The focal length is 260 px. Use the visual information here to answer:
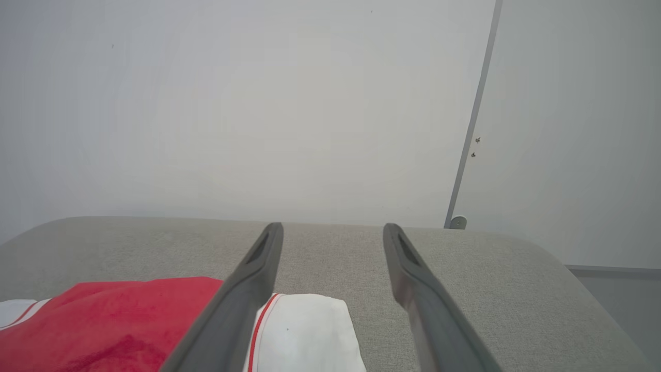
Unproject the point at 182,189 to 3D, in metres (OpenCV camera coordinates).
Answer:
(-0.394, 0.013, 0.684)

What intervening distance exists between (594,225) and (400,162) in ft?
1.94

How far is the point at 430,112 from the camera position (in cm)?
54.0

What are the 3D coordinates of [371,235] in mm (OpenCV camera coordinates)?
(74, 92, 463)

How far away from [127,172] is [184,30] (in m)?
0.41

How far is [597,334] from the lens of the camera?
294 mm

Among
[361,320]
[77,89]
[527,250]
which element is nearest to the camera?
[361,320]

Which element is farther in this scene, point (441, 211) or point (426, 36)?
point (441, 211)

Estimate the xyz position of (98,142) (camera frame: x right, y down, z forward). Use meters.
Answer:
(-0.595, -0.109, 0.641)

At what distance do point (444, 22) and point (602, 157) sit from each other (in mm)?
517

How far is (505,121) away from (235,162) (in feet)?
2.08

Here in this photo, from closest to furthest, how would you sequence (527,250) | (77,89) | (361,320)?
(361,320)
(527,250)
(77,89)

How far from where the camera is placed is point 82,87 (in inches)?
22.70

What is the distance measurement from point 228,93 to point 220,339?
58.5cm

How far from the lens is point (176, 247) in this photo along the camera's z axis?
0.44 metres

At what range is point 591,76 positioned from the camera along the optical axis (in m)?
0.51

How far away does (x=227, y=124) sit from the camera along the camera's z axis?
59.1cm

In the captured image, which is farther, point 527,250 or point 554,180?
point 554,180

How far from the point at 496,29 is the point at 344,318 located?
56.8 centimetres

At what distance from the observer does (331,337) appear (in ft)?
0.82

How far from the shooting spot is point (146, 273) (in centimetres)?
37.6

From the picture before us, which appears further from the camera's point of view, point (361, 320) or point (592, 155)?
point (592, 155)

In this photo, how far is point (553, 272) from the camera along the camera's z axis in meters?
0.39
